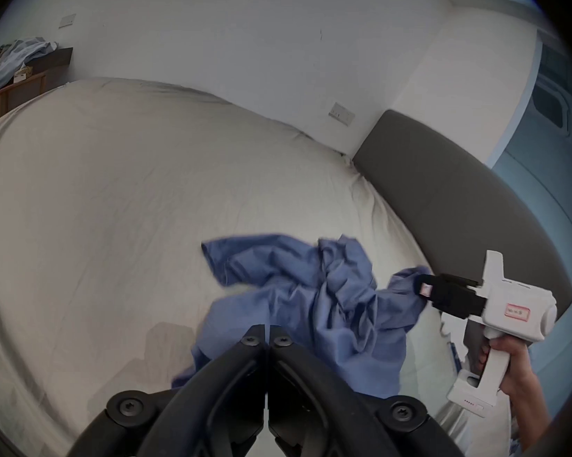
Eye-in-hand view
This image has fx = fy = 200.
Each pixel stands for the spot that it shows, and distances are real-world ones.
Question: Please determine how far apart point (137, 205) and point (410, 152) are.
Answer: Approximately 1.193m

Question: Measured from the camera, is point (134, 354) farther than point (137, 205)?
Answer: No

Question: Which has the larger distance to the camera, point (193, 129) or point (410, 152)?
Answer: Point (410, 152)

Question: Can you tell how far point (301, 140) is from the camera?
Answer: Approximately 1.048m

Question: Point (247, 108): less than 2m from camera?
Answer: Yes

